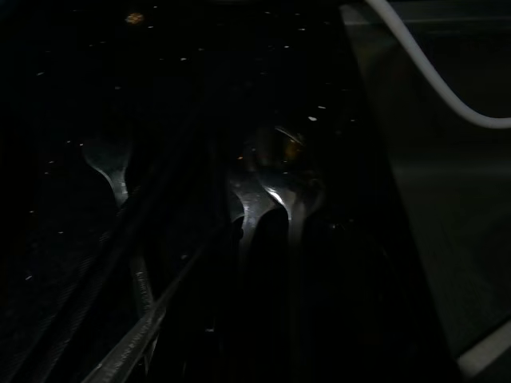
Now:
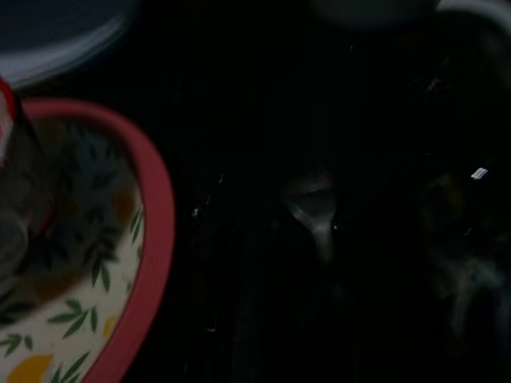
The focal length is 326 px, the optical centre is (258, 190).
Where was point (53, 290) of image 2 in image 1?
out of view
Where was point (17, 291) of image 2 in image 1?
out of view
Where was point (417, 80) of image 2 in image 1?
[278, 46]
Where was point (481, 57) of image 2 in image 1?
[343, 25]
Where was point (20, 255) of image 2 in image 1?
out of view
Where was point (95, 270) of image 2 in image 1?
out of view
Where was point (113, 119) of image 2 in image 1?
out of view
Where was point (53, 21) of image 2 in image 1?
out of view
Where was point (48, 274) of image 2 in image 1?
out of view
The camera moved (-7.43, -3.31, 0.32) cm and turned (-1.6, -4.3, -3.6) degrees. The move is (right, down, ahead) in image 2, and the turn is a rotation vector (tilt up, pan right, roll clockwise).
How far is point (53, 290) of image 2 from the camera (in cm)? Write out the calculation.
Match in image 1: out of view, so can't triangulate
Depth ≈ 14.8 cm
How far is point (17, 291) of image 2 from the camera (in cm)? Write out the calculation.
Match in image 1: out of view, so can't triangulate
Depth ≈ 14.8 cm
